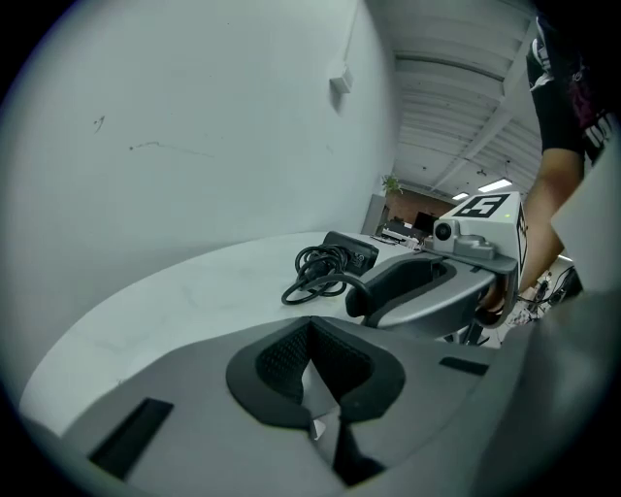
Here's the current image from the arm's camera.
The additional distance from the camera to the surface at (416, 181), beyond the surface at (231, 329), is 3.667 metres.
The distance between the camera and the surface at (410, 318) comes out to 0.067 metres.
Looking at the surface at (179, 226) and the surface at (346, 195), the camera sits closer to the surface at (179, 226).
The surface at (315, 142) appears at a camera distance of 0.408 metres.
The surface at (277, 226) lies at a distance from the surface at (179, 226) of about 0.258 metres.
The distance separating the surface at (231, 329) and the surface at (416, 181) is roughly 5.517 metres.
